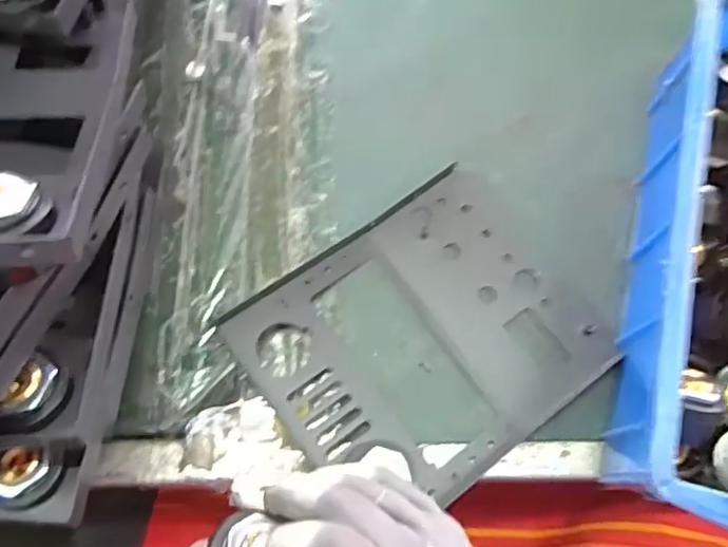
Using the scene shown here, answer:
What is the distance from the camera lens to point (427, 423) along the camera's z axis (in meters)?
0.356

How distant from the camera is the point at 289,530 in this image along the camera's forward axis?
9.68 inches

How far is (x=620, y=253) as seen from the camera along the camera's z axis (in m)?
0.395

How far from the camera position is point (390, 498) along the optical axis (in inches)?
10.79

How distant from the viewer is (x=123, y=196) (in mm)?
315

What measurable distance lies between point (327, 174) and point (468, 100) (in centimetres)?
10.9

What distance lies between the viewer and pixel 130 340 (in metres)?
0.347

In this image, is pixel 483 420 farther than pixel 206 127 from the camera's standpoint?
No

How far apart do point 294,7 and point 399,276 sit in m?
0.210

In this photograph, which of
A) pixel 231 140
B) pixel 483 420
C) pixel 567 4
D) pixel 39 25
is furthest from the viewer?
pixel 567 4

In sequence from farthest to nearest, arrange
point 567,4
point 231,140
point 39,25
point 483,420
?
point 567,4, point 231,140, point 483,420, point 39,25

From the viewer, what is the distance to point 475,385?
368 millimetres

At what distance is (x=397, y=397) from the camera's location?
35.9 cm

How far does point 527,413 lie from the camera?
36.1 centimetres

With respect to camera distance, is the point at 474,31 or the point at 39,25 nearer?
the point at 39,25

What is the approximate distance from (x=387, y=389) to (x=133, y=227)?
0.530 ft

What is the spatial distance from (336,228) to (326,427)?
0.396 feet

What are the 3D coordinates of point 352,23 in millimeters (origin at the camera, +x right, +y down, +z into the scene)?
(-8, -174, 447)

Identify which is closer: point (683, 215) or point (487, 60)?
point (683, 215)

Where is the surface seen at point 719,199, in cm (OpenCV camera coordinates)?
(20.5, -4.3, 36.9)

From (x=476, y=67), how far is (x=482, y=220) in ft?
0.384

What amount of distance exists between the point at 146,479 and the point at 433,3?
0.363 meters

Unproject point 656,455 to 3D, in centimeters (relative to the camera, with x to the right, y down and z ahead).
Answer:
(12.8, 7.9, 27.9)
